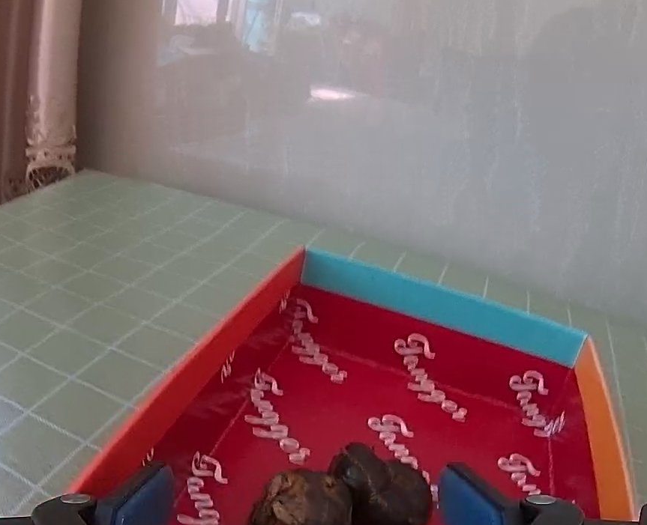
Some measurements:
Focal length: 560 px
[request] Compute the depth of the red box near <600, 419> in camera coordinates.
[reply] Roughly 22.2 cm.
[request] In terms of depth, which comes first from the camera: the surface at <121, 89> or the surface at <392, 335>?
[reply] The surface at <392, 335>.
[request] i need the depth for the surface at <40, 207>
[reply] Roughly 46.2 cm.
